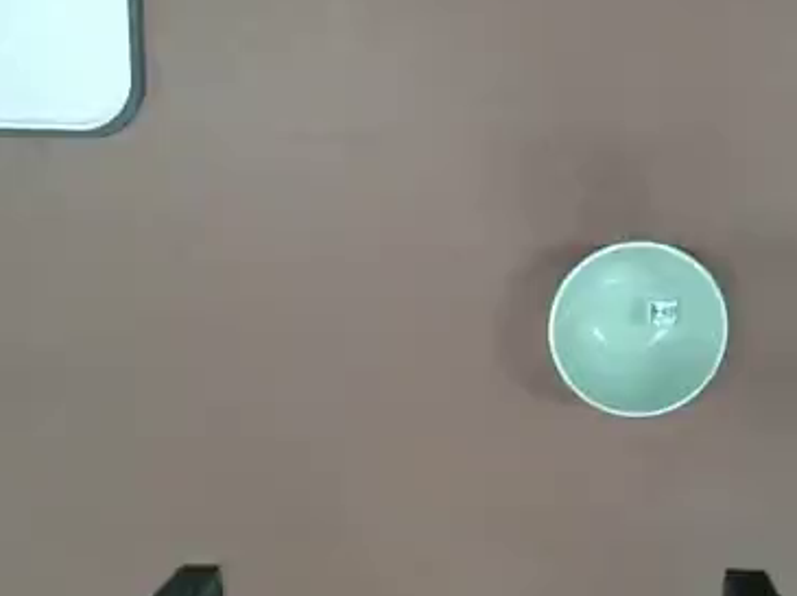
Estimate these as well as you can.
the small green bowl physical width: 5in
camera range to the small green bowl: 24in
